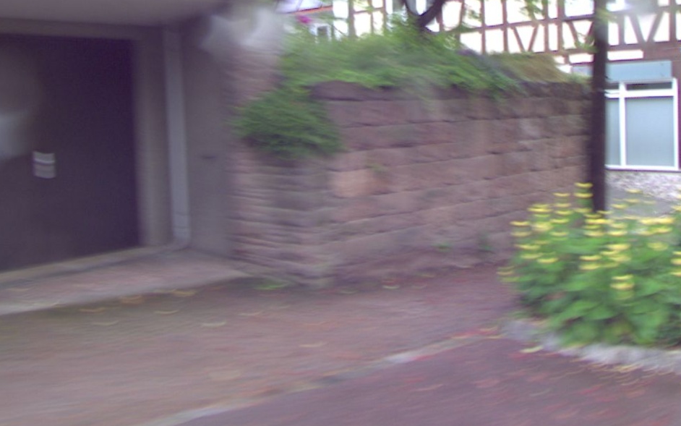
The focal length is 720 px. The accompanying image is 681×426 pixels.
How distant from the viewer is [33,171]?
7.41m

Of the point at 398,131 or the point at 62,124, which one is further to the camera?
the point at 62,124

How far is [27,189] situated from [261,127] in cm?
264

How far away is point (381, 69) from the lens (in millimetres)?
6890

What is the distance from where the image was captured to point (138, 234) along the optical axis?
8.32m

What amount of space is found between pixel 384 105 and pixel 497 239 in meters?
2.23

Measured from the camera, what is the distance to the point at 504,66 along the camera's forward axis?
8.47 metres

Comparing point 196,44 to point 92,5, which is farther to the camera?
point 196,44

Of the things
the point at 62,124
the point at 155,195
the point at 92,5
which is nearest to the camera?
the point at 92,5

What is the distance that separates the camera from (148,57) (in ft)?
27.1

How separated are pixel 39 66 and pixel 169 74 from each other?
4.53 feet

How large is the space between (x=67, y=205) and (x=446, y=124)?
410cm

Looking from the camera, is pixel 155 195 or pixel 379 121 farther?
pixel 155 195

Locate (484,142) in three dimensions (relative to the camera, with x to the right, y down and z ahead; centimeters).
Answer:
(159, -75, 787)

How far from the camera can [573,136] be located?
29.2 ft

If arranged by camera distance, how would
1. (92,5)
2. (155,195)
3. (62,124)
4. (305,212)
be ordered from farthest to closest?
(155,195) > (62,124) > (92,5) > (305,212)

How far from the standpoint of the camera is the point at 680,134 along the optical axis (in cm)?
1433

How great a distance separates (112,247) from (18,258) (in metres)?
1.05

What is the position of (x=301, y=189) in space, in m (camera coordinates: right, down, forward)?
(-0.34, -0.21, 6.48)

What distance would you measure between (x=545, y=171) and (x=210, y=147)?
396 cm

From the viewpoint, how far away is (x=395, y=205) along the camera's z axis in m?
7.10

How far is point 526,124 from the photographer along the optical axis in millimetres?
8292

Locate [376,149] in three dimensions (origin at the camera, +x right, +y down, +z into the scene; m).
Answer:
(0.35, -0.60, 6.95)
